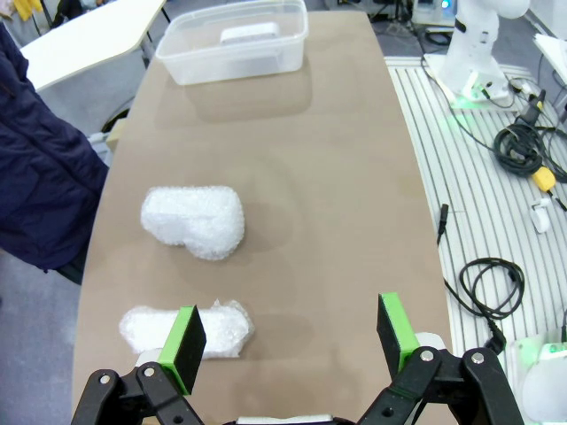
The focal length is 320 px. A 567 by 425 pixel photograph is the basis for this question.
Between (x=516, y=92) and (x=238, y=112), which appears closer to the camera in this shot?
(x=238, y=112)

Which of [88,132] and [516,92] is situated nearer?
[516,92]

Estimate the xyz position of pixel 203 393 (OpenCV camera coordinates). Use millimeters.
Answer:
(-116, 246, 394)

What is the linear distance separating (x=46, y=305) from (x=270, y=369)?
5.926ft

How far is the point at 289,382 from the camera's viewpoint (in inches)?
15.46

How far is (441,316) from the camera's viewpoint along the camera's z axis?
40.9 centimetres

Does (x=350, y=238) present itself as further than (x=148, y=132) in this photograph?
No

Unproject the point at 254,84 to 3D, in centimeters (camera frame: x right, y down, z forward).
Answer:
(-6.9, -28.8, 65.5)

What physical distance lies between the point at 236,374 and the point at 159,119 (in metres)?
0.530

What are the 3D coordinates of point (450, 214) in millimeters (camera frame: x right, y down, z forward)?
(344, -6, 618)

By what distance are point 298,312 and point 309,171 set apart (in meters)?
0.235

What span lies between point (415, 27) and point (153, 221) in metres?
2.556

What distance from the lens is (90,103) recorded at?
7.008 ft

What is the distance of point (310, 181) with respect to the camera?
0.530 metres

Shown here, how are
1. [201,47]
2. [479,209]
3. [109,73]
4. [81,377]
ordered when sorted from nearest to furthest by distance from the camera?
[81,377] → [479,209] → [201,47] → [109,73]

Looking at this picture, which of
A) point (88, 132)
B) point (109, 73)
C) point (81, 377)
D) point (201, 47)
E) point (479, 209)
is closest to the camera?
point (81, 377)

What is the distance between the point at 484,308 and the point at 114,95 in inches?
102.55

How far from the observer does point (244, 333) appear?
354mm

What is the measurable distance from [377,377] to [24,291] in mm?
2182

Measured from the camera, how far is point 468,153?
68.4cm

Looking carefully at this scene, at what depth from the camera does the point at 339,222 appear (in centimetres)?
49.2

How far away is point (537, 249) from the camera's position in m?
0.557

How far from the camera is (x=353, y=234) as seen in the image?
48.1 cm
